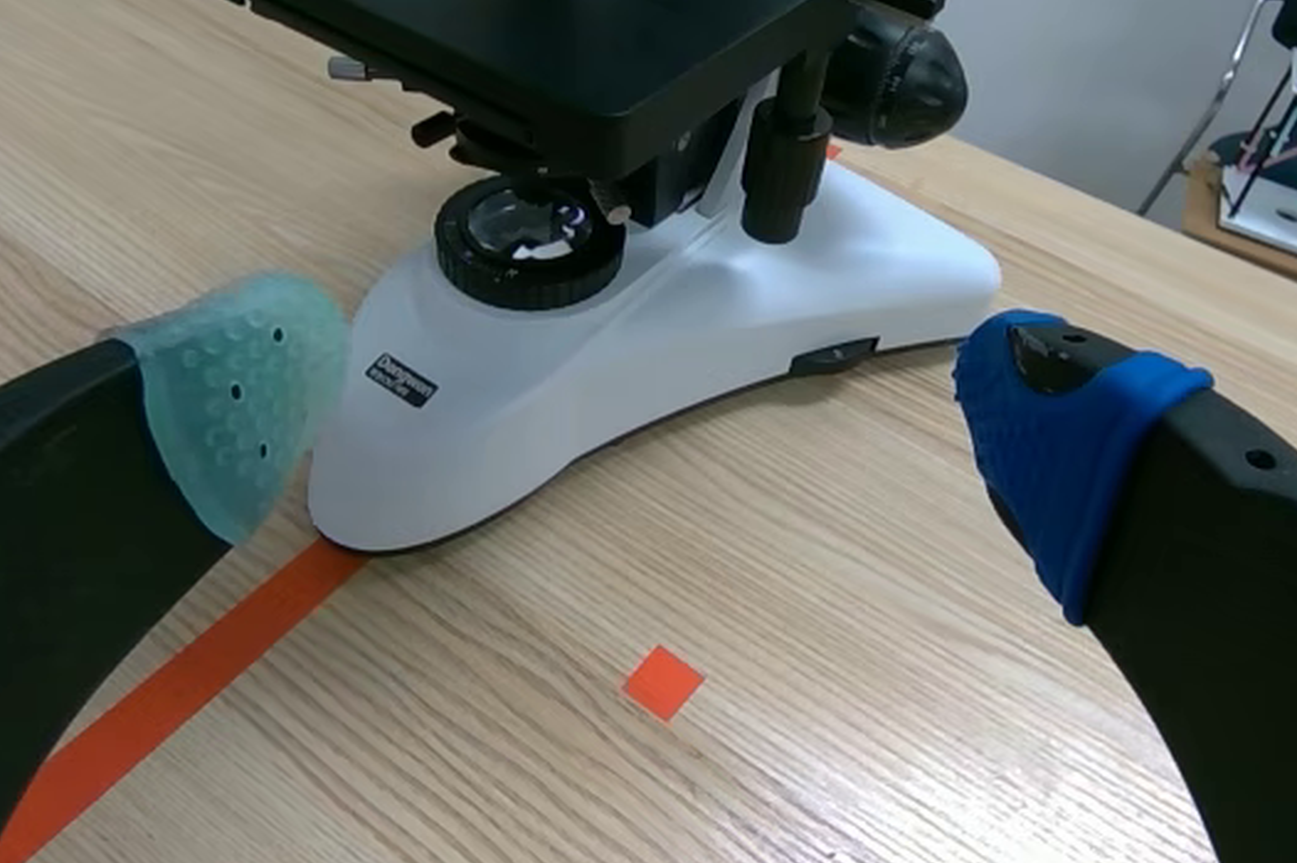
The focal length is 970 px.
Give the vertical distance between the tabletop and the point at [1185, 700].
21.6 cm.
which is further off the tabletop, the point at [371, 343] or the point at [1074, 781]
The point at [371, 343].
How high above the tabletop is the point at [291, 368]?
20.7 cm.
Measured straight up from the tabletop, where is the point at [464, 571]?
0.0 cm.
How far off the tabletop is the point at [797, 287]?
5.3 cm.
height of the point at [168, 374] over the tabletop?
21.9 cm.
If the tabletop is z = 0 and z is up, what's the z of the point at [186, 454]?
21.0 cm.
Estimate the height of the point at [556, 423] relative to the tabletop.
4.4 cm.
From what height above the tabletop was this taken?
29.6 cm.
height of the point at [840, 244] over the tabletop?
5.6 cm.
